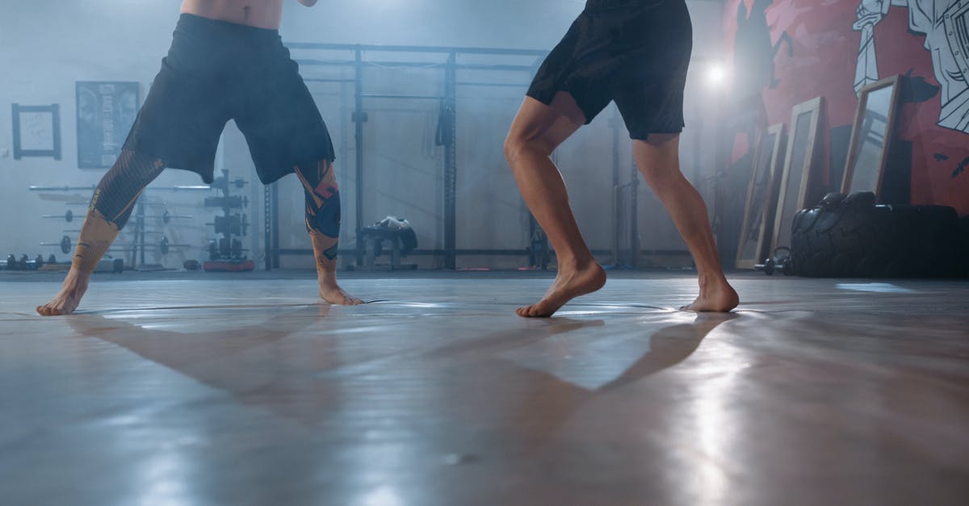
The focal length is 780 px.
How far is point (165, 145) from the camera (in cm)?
200.3
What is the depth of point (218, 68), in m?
2.030
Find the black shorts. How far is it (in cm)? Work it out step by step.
Location: (228, 93)
Endpoints: (151, 85), (325, 126)
Size in pixels = √((325 − 151)² + (126 − 85)²) = 179 px
Real size ≈ 47.0 cm
Depth = focal length × real size ÷ size in pixels = 780 × 47.0 ÷ 179 = 204.8 cm
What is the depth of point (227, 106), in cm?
206.6
